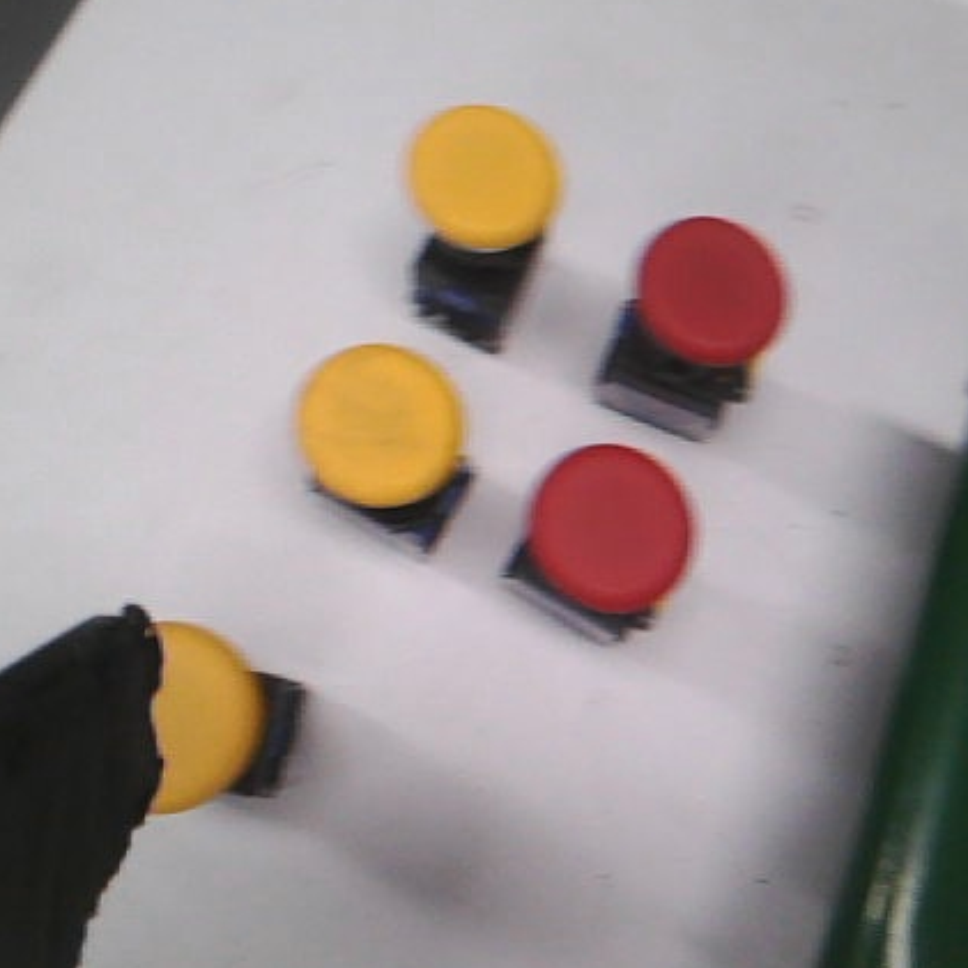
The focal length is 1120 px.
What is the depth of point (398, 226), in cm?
34.6
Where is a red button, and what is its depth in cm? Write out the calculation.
Position in the image: (610, 511)
Edges: (539, 492), (683, 564)
Apparent size = √((683 − 539)² + (564 − 492)²) = 161 px
Actual size ≈ 3.6 cm
Depth = focal length × actual size / apparent size = 1120 × 3.6 / 161 = 25.0 cm
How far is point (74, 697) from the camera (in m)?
0.085
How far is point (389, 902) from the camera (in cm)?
29.3
